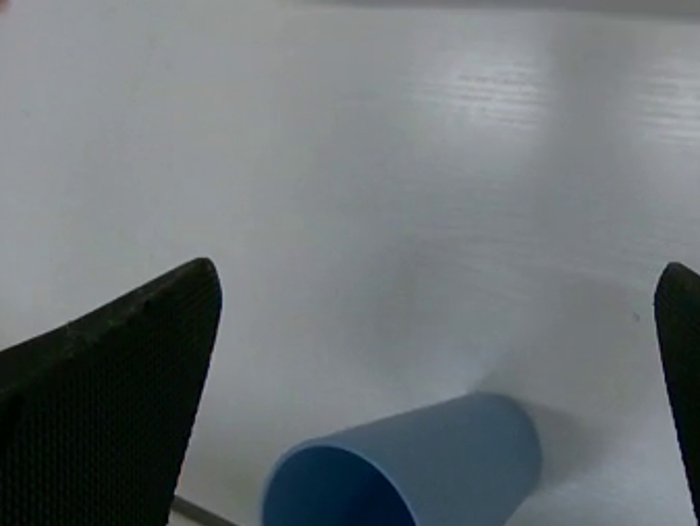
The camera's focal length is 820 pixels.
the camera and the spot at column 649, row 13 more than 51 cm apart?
no
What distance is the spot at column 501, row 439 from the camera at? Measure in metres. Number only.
0.392
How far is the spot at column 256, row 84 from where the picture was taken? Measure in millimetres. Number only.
511
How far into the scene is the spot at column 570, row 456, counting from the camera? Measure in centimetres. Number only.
41.0
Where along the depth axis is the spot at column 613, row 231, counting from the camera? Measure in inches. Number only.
15.0
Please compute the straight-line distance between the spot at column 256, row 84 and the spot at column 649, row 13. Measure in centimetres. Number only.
25.0
